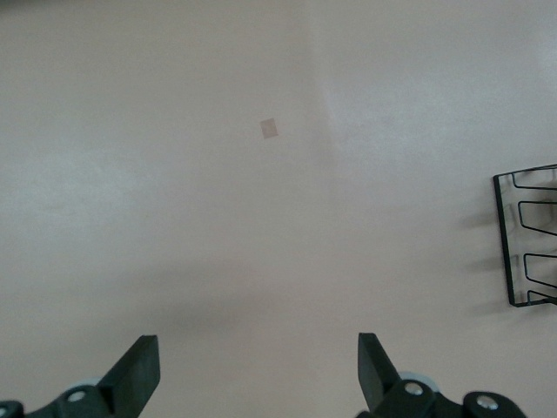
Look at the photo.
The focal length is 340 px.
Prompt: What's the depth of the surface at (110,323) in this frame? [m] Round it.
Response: 0.58 meters

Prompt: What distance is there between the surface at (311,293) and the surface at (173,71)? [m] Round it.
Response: 0.43 meters

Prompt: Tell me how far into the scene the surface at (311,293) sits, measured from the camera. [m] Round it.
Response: 0.57 meters

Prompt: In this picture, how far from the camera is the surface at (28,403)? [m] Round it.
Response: 0.59 meters

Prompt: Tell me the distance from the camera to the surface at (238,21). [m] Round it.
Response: 0.54 meters

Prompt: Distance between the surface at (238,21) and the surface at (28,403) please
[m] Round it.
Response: 0.75 meters

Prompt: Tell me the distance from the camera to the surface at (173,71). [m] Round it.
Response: 0.55 meters

